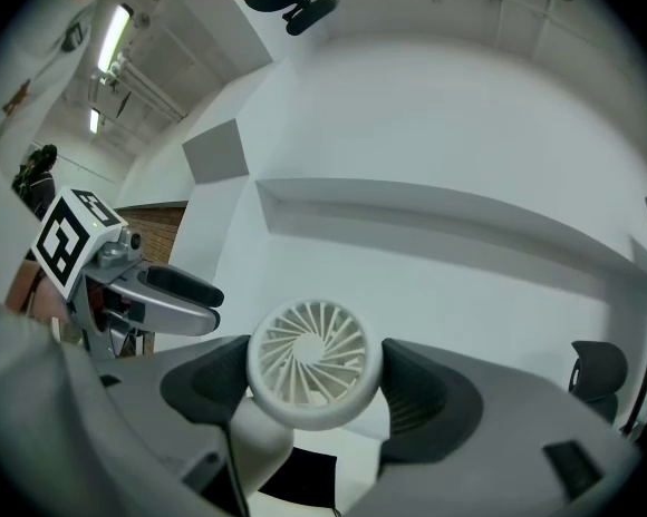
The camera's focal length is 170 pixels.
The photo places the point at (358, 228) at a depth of 0.574 m.
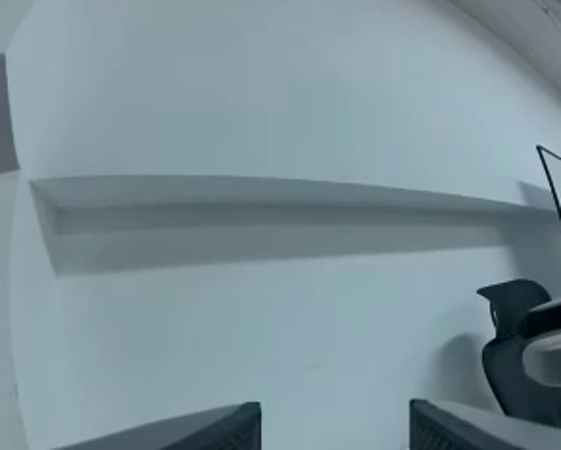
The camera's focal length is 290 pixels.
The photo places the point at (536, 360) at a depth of 0.099 m.
